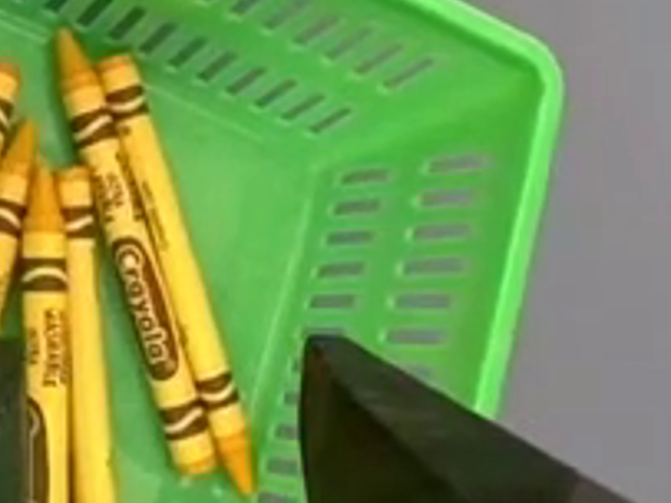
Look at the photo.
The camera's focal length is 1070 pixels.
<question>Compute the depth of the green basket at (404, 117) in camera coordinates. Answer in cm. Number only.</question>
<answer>22.5</answer>
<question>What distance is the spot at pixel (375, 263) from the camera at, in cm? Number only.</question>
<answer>22.3</answer>
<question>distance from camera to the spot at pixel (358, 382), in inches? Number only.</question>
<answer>3.8</answer>
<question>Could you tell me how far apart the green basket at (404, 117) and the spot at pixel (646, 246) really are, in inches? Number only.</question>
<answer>3.7</answer>
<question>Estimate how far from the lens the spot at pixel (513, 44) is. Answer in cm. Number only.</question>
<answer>20.3</answer>
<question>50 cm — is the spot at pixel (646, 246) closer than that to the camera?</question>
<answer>yes</answer>
